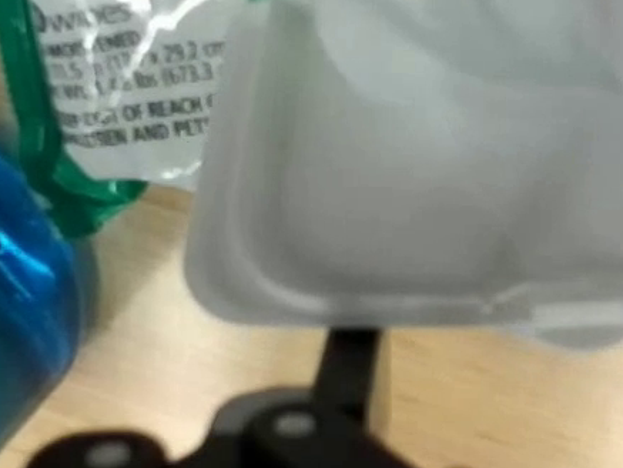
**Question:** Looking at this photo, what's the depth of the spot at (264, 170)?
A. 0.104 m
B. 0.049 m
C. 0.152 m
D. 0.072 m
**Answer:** C

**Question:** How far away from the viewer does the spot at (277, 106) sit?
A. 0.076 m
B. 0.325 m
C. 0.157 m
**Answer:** C

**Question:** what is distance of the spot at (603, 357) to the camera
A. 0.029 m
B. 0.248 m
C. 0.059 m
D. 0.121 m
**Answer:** B

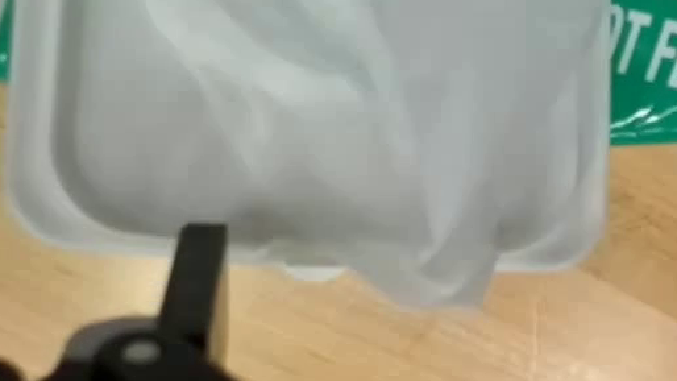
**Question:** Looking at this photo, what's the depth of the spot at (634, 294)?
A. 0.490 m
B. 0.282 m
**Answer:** B

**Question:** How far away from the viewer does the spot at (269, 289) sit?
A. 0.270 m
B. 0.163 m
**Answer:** A

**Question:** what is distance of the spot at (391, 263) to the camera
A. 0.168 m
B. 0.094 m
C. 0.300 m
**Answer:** A

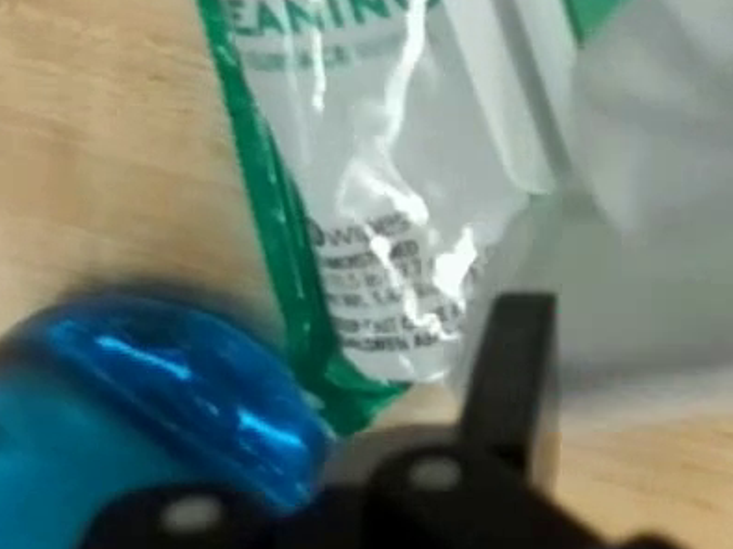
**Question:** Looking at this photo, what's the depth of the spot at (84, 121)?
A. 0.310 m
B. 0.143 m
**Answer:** A

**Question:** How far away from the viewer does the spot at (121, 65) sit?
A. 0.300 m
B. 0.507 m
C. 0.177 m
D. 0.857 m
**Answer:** A

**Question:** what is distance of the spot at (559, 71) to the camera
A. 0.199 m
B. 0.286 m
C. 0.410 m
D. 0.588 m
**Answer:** A

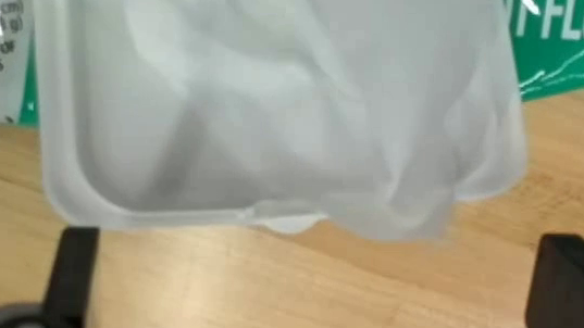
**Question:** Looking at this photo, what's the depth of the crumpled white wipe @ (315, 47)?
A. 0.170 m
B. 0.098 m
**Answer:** A

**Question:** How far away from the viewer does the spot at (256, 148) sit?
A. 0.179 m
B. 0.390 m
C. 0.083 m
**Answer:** A

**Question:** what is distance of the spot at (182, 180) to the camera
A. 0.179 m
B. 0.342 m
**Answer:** A

